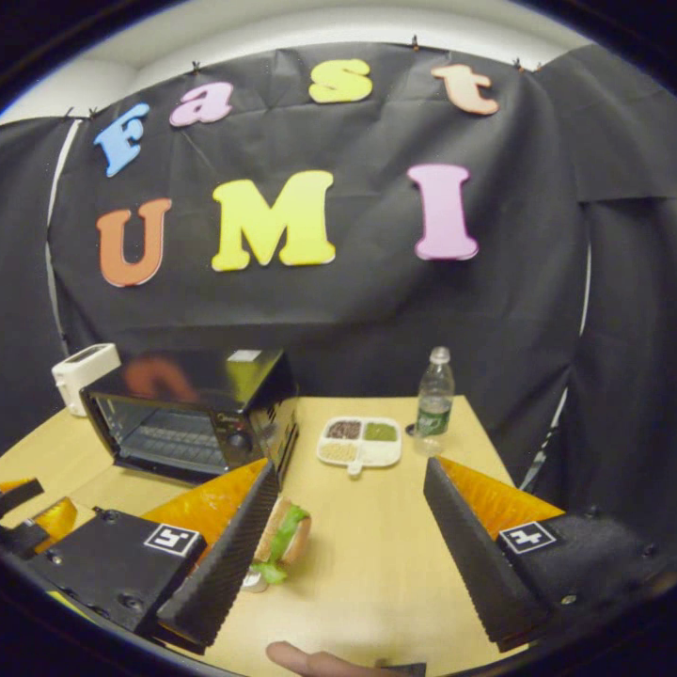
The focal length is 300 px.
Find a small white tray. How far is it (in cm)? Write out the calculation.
Location: (354, 452)
Opposite edges: (317, 444), (401, 448)
Size in the image = √((401 − 317)² + (448 − 444)²) = 84 px
Real size ≈ 15.9 cm
Distance from the camera = focal length × real size ÷ size in the image = 300 × 15.9 ÷ 84 = 56.8 cm
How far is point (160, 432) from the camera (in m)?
0.51
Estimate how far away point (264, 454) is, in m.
0.38
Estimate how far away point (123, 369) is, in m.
0.48
